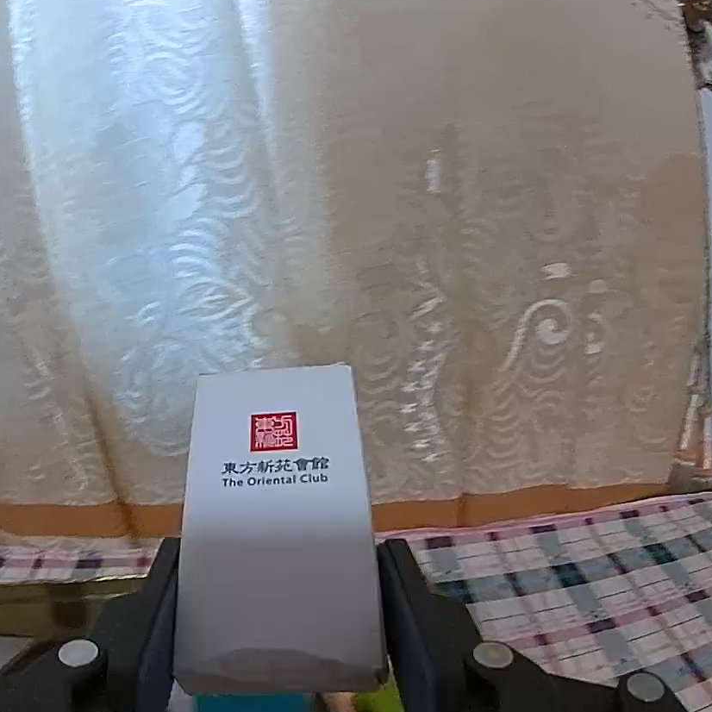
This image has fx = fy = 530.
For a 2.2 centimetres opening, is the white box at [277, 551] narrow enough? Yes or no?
No.

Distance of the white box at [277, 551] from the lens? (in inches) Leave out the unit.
4.2

